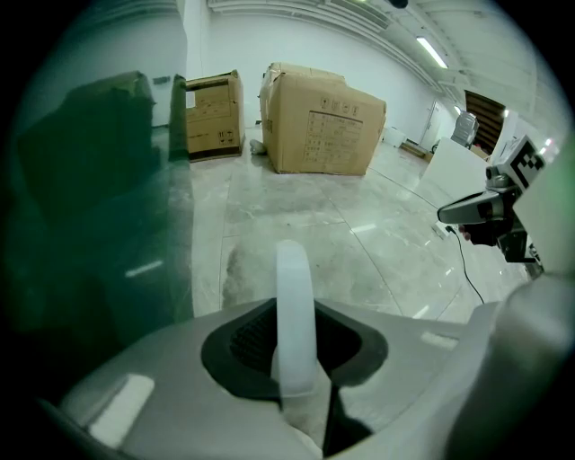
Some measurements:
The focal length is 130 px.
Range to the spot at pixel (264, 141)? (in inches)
32.3 in
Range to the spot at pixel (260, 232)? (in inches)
15.2 in
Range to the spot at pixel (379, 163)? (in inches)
41.4 in
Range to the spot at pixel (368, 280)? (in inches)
12.0 in
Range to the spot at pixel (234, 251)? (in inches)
13.2 in
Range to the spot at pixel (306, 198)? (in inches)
20.6 in
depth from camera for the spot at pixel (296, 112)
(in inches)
17.6 in
